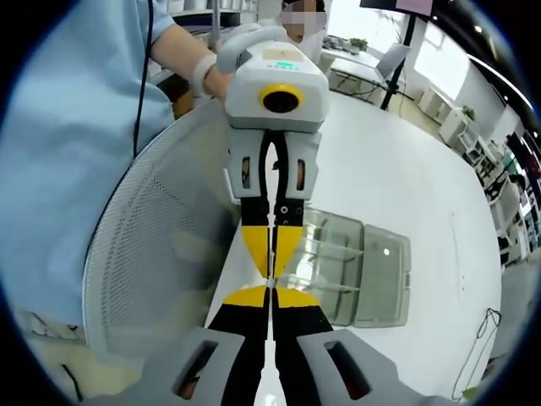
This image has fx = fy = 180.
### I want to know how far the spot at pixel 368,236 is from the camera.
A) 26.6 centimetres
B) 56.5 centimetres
A

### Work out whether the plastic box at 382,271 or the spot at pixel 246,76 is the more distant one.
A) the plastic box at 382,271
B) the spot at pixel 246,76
A

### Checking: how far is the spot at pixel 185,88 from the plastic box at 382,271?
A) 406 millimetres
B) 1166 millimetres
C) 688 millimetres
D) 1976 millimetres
D

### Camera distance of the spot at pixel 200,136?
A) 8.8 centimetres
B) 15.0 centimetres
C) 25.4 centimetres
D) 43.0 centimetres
C

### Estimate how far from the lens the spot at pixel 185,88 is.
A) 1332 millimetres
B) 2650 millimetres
A

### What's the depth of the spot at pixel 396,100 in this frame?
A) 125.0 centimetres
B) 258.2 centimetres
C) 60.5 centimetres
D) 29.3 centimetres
B

